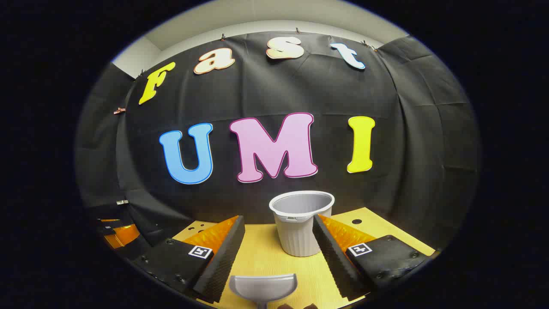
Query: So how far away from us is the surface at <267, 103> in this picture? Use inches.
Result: roughly 20.0 in
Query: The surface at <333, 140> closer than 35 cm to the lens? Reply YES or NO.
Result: NO
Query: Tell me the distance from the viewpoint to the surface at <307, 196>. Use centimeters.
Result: roughly 47.6 cm
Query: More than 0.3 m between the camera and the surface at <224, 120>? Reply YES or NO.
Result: YES
